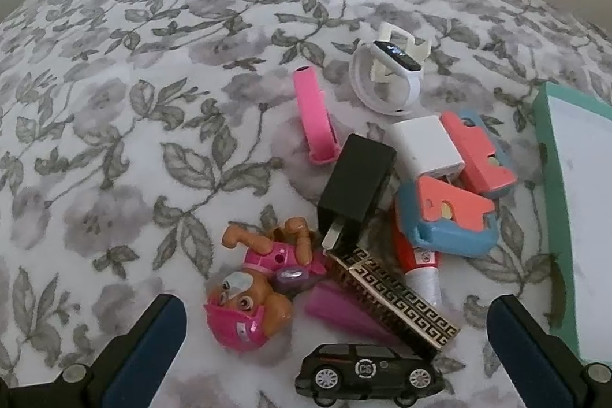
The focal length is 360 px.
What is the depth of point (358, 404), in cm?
16.9
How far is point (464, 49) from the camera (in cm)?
31.6
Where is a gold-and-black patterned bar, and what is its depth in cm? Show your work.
Pixel: (400, 296)
Edge pixels: (373, 316), (401, 283)
Span in pixels = √((401 − 373)² + (316 − 283)²) = 43 px
Real span ≈ 2.3 cm
Distance from the camera = focal length × real span / span in pixels = 360 × 2.3 / 43 = 19.3 cm
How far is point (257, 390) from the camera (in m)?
0.170
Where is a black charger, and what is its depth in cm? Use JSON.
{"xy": [357, 186], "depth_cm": 19.4}
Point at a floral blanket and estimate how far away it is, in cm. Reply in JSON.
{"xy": [77, 158], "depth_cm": 24.0}
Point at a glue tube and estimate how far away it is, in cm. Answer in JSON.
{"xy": [421, 262], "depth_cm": 19.5}
